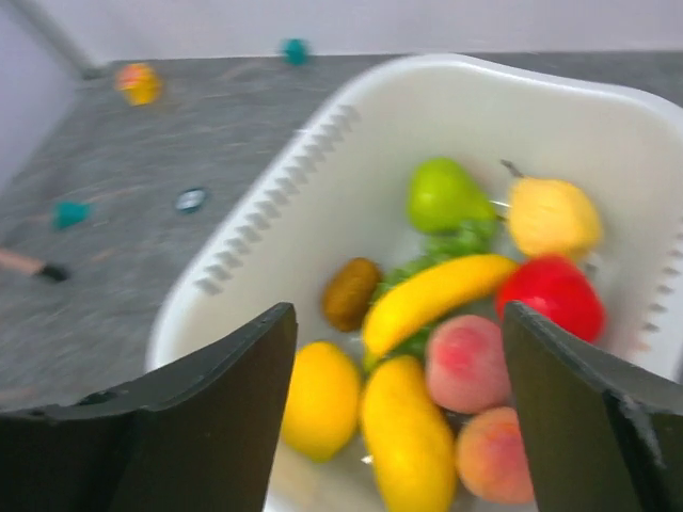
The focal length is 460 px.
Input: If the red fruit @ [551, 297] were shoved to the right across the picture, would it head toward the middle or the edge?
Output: the edge
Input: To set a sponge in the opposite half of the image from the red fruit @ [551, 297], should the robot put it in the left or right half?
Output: left
